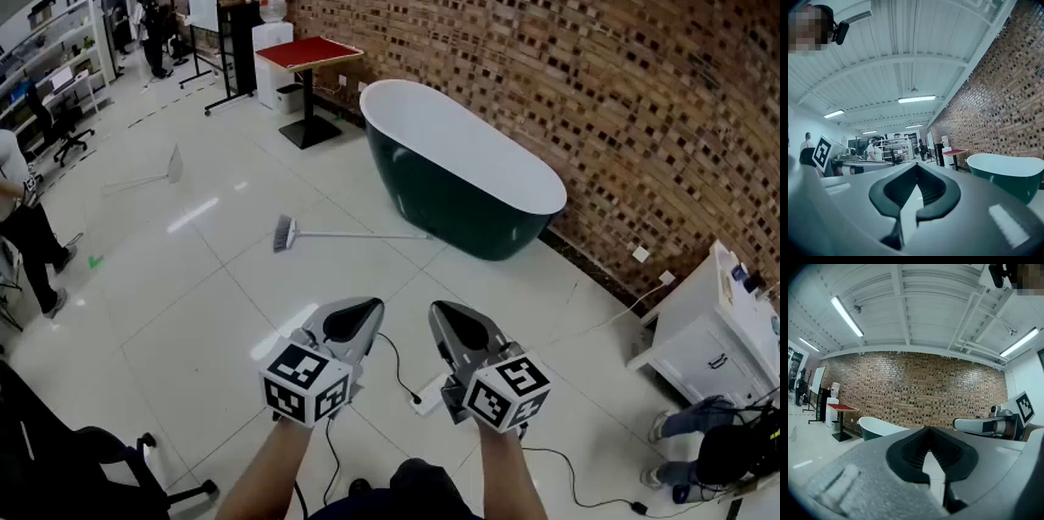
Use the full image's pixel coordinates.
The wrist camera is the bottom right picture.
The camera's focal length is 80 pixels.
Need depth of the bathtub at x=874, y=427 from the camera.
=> 147.6 centimeters
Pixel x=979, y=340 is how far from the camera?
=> 119.7 centimeters
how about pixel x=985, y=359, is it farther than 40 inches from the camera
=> yes
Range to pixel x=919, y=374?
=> 178.4 centimeters
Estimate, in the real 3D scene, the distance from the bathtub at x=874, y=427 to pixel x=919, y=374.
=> 155.4 centimeters
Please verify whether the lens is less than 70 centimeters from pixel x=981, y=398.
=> no
